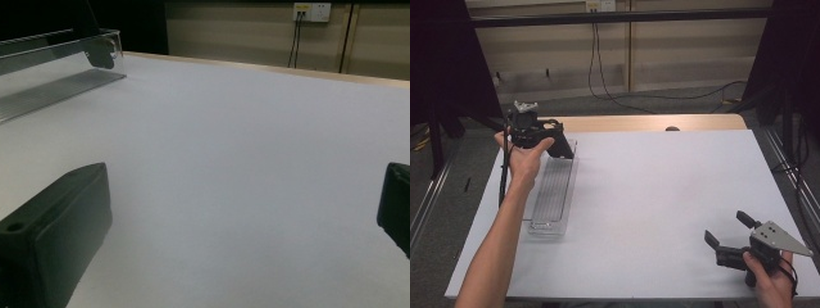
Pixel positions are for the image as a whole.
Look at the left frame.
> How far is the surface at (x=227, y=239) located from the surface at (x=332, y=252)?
around 6.4 cm
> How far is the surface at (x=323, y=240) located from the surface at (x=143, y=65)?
around 47.5 cm
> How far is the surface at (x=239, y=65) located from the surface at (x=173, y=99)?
around 22.9 cm
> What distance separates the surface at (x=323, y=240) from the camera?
around 17.0 cm
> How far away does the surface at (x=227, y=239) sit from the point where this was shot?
around 17.8 cm
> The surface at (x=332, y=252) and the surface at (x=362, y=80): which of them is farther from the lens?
the surface at (x=362, y=80)
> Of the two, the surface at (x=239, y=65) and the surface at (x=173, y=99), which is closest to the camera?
the surface at (x=173, y=99)
